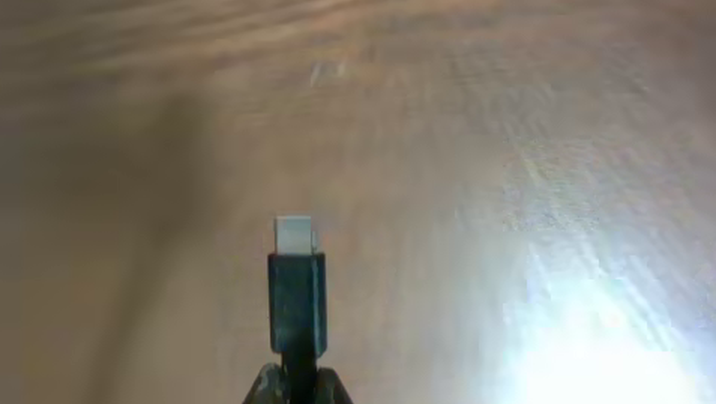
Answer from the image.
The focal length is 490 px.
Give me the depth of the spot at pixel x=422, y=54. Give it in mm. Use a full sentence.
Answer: Along the camera's viewing axis, the spot at pixel x=422, y=54 is 119mm out.
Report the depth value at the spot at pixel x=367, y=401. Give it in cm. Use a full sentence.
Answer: Seen from the camera, the spot at pixel x=367, y=401 lies at a depth of 14cm.
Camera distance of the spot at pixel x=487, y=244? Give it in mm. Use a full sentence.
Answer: Relative to the camera, the spot at pixel x=487, y=244 sits at a depth of 133mm.
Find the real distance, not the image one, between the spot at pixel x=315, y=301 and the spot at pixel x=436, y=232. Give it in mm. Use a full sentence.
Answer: A straight line from the spot at pixel x=315, y=301 to the spot at pixel x=436, y=232 would be 51mm long.
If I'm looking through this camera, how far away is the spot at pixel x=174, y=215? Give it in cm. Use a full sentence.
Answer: From the viewpoint of this photo, the spot at pixel x=174, y=215 is 12cm away.
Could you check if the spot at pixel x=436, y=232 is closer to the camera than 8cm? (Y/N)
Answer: N
